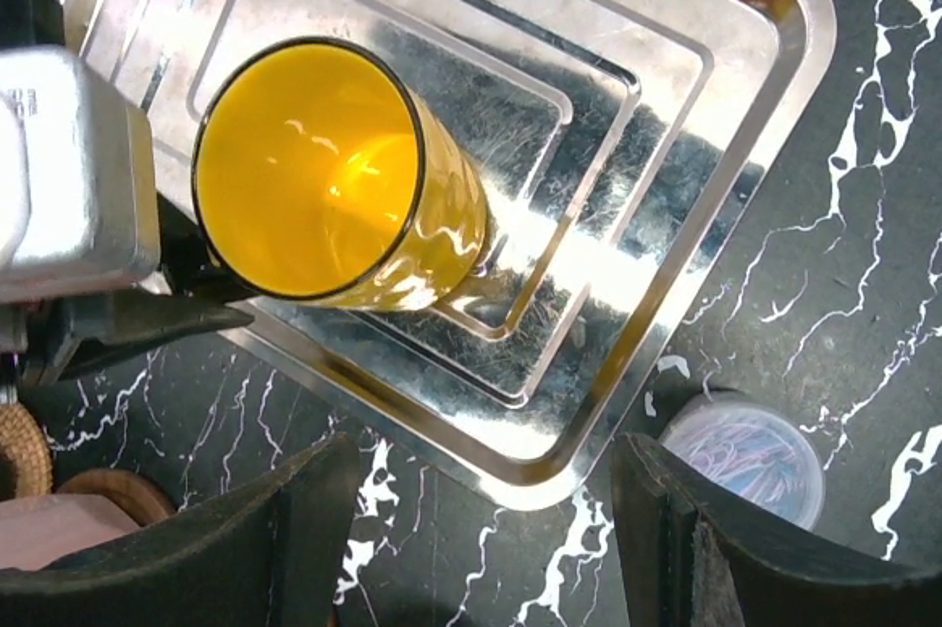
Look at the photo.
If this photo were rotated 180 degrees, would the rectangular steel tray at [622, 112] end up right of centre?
No
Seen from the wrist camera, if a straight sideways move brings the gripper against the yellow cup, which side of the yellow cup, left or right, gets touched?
Right
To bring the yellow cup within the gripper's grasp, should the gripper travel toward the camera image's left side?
Yes
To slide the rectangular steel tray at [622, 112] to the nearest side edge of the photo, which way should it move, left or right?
Right
